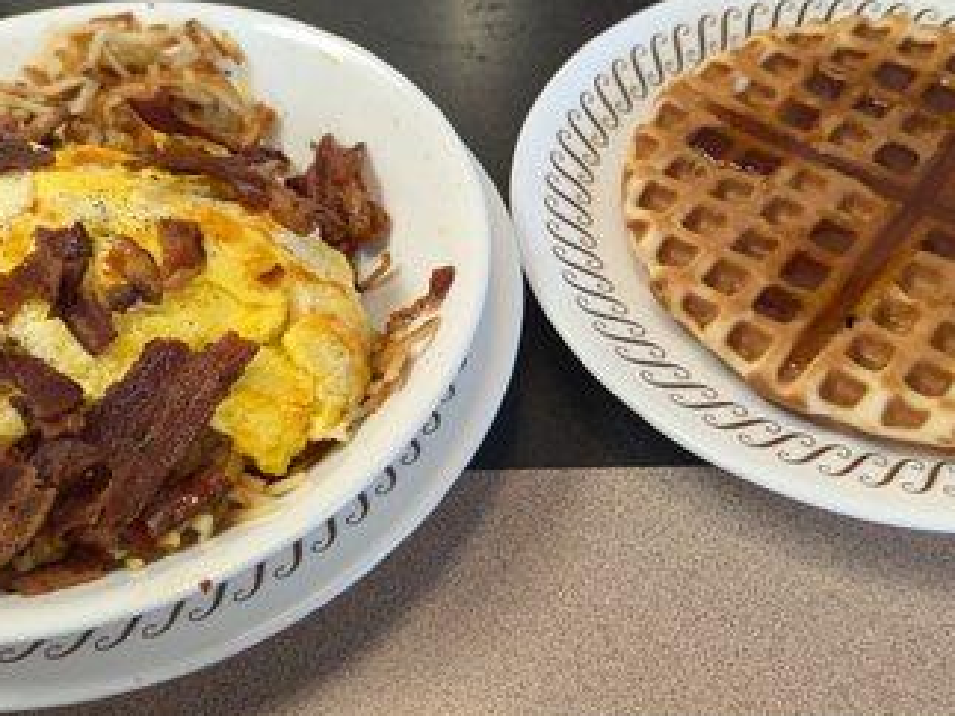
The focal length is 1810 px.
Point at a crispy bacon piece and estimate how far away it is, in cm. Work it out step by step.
Position in the image: (152, 430)
Edges: (75, 537), (226, 335)
Apparent size = sqrt((226 - 75)**2 + (537 - 335)**2) = 252 px
Actual size ~ 6.5 cm
Distance from the camera = focal length * actual size / apparent size = 1810 * 6.5 / 252 = 46.7 cm
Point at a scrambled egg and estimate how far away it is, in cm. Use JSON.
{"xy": [199, 312], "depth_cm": 49.4}
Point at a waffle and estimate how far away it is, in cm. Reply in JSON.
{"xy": [938, 235], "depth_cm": 55.4}
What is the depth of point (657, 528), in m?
0.506
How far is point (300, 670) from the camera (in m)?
0.476
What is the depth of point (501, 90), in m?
0.639
